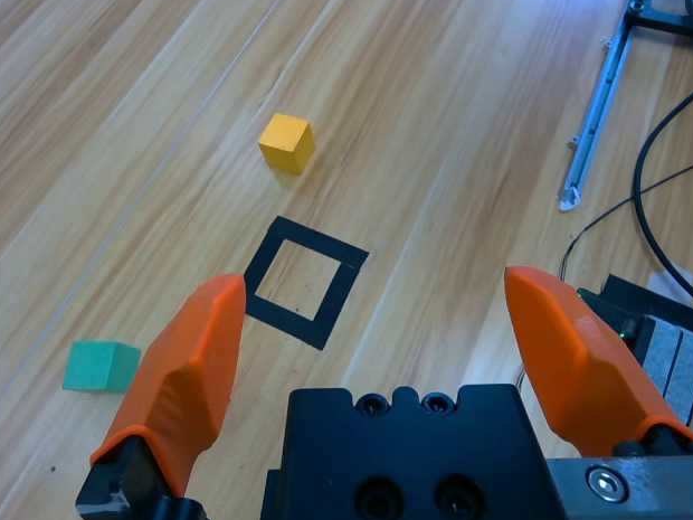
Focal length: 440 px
does point (689, 45) exceed 82 cm in distance from the camera
No.

which is deeper point (98, 41) or point (539, 351)
Point (98, 41).

Report the depth value at point (367, 367). [centimeters]
Approx. 37.8 cm.

Ranking point (47, 166) and point (247, 277) by distance from the camera, which comes out farther?
Point (47, 166).

Camera distance of point (466, 313)? [centimeters]
Approx. 38.5 cm.

How far would I have to move to get from point (466, 313) to point (98, 41) in a straight line? [centimeters]
Approx. 57.6 cm.

